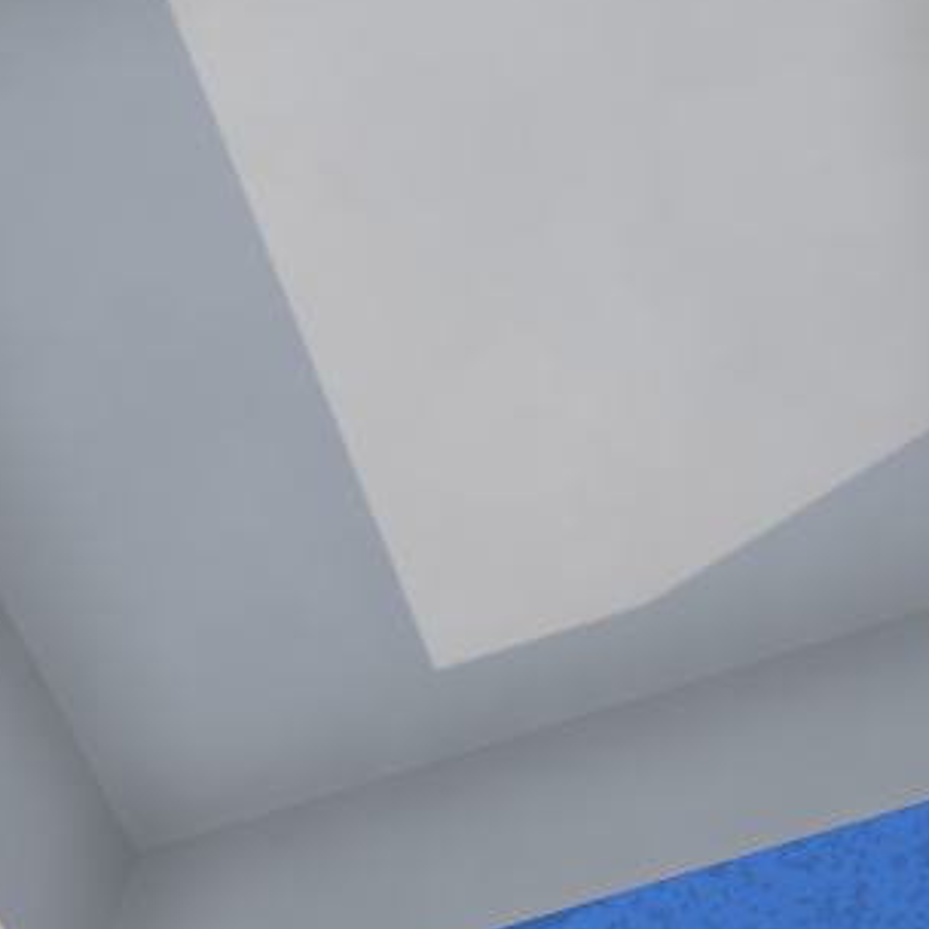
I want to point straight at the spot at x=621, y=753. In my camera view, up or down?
Down.

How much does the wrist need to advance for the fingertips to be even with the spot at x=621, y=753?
12.9 cm.

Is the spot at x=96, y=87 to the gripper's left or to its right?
Left.

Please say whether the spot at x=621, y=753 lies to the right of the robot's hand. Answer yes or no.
Yes.

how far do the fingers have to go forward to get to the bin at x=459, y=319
15.3 cm.

